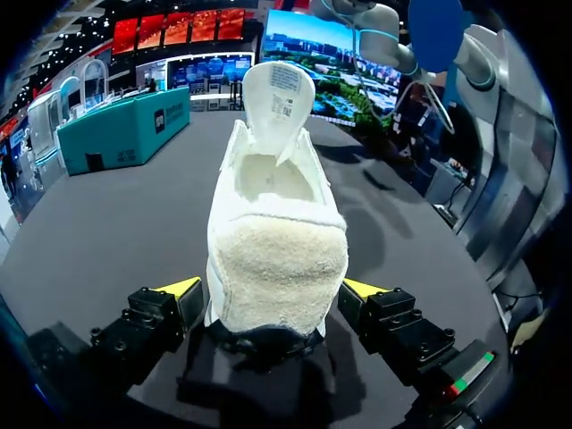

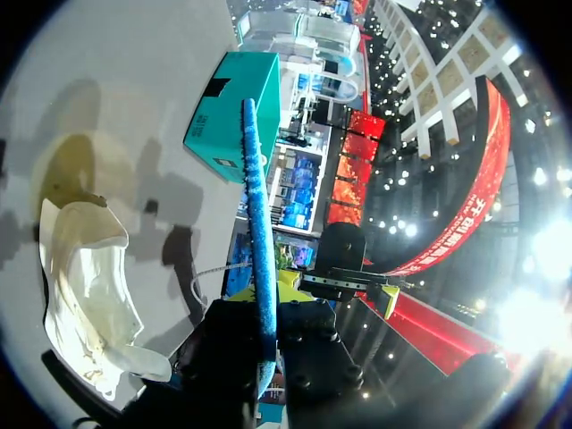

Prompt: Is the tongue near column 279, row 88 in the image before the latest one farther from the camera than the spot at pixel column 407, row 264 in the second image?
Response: No

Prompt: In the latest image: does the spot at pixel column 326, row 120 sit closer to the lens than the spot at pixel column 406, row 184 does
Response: No

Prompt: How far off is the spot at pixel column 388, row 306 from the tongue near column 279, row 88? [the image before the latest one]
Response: 18.0 cm

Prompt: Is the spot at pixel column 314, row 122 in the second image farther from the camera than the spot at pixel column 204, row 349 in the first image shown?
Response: Yes

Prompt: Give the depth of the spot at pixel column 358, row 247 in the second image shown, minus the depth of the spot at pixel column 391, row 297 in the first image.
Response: 17.1 cm

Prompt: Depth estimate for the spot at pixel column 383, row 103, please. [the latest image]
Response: 602.5 cm

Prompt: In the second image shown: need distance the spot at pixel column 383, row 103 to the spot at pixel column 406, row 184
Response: 377.3 cm

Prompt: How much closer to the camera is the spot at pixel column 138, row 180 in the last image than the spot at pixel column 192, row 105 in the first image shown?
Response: 417.9 cm

